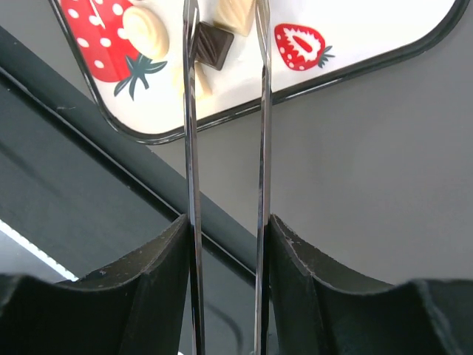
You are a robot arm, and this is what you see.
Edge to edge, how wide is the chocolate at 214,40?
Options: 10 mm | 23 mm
23 mm
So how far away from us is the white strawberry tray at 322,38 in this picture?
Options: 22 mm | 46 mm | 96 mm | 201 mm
201 mm
